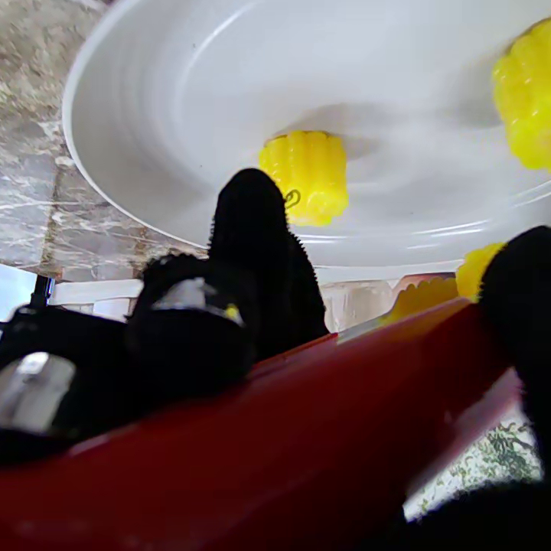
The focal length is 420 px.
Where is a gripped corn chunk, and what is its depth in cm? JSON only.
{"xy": [302, 158], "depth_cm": 19.4}
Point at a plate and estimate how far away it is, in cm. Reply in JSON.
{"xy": [203, 75], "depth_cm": 16.7}
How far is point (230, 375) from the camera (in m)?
0.065
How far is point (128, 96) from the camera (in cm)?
16.7
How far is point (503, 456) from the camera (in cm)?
43.9
